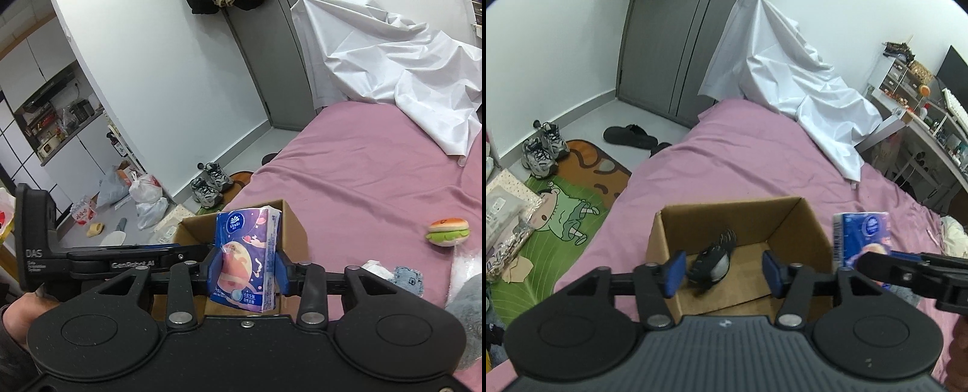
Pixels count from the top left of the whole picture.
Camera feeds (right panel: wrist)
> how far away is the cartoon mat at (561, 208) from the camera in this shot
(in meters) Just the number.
0.682
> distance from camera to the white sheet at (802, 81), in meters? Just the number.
0.683
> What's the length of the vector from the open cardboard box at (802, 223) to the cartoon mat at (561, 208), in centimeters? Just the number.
83.2
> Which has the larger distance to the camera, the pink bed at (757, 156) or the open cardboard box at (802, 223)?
pink bed
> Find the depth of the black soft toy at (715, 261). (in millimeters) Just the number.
210
